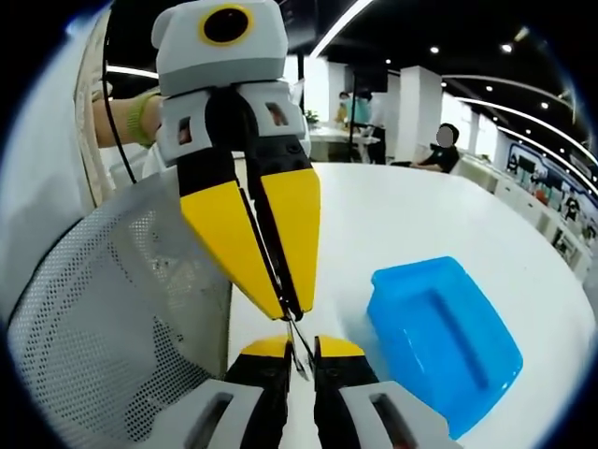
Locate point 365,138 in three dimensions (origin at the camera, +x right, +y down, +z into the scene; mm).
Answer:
(678, -1077, 1830)

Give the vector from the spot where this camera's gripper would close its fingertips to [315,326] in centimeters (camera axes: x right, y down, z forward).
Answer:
(0.9, 2.5, 6.0)

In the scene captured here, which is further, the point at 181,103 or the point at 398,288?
the point at 398,288

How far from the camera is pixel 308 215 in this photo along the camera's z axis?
0.065 m

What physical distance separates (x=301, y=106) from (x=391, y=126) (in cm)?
375.2

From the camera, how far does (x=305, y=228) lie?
6.3 cm

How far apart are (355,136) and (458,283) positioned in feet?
6.758

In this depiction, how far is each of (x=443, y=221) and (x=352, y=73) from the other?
1.700 m

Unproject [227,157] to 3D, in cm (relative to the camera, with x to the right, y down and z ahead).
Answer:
(-2.8, -3.1, 6.6)

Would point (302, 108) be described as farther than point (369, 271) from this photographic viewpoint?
Yes

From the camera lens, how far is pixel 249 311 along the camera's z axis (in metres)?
0.199

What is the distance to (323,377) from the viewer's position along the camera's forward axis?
0.064 meters

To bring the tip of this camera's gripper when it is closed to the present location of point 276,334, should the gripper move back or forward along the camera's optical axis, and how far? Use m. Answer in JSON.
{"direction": "forward", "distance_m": 0.051}

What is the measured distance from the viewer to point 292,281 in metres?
0.058

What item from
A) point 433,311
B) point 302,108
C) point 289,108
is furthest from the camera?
point 302,108

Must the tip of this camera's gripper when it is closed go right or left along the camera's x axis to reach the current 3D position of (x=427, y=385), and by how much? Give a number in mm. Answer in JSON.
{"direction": "right", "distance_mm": 82}

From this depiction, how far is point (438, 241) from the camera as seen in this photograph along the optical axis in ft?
1.001

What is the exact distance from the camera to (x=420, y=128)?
8.842ft

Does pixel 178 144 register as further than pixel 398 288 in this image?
No

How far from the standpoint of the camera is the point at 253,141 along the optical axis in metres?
0.071

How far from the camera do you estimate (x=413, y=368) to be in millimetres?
108

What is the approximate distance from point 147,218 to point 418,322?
314 millimetres

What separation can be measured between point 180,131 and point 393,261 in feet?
0.928

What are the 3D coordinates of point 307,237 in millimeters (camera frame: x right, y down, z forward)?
(2, -1, 63)

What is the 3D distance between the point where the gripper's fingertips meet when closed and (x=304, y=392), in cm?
6.4

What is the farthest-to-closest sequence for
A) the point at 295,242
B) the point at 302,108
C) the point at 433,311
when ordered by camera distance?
the point at 302,108
the point at 433,311
the point at 295,242

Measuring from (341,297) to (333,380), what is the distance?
0.516 feet
